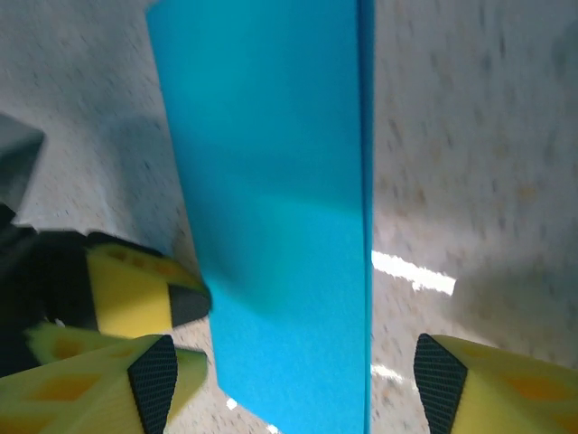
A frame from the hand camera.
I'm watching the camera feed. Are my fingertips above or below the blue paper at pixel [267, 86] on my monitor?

below

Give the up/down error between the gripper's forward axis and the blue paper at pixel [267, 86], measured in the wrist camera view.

0.061 m up

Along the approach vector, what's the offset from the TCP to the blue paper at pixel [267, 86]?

roughly 0.055 m

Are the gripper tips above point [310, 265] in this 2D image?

no

